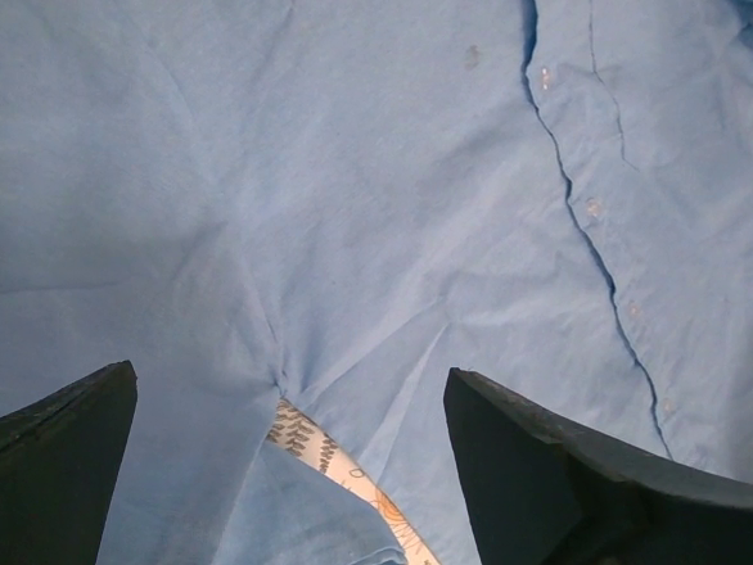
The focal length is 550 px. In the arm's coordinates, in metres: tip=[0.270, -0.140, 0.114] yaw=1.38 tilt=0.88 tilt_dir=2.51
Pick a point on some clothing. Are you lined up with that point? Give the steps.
Clothing: at (265, 193)
Going straight down, the gripper lands at: (185, 336)
Error right in the picture ≈ 0.038 m
Error up in the picture ≈ 0.063 m
Picture right, in the arm's axes = (cos(yaw), sin(yaw)) = (cos(1.38), sin(1.38)) = (0.190, 0.982)
Picture up, in the arm's axes = (-sin(yaw), cos(yaw)) = (-0.982, 0.190)
Move = error right × picture right + error up × picture up = 0.038 × (0.190, 0.982) + 0.063 × (-0.982, 0.190) = (-0.055, 0.049) m
Goal = tip + move = (0.270, -0.140) + (-0.055, 0.049) = (0.215, -0.091) m
Length of the move = √((-0.055)² + 0.049²) = 0.074 m
Lined up (within 0.02 m)? 0.074 ≥ 0.02, so no
